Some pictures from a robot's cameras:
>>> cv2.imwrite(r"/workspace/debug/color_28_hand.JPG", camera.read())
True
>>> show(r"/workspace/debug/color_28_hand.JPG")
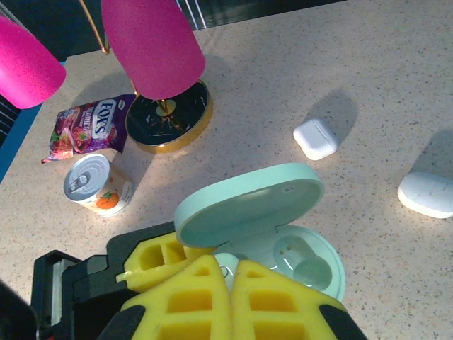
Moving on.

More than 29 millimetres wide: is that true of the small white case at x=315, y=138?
yes
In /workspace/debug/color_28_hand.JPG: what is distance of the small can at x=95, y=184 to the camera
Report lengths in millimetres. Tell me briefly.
Roughly 377 millimetres from the viewpoint.
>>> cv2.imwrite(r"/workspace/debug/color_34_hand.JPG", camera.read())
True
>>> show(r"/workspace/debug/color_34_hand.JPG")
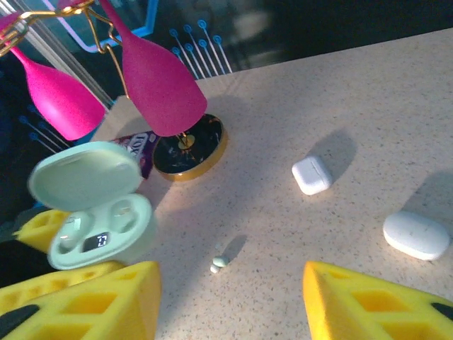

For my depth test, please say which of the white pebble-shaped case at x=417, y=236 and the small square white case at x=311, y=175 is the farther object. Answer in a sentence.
The small square white case is further away.
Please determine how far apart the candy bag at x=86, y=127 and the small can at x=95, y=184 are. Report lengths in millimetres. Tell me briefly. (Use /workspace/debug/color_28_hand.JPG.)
Close to 155 millimetres.
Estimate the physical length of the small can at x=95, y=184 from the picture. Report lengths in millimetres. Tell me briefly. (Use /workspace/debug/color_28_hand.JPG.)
Roughly 96 millimetres.
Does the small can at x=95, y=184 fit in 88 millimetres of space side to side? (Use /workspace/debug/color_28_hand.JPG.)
yes
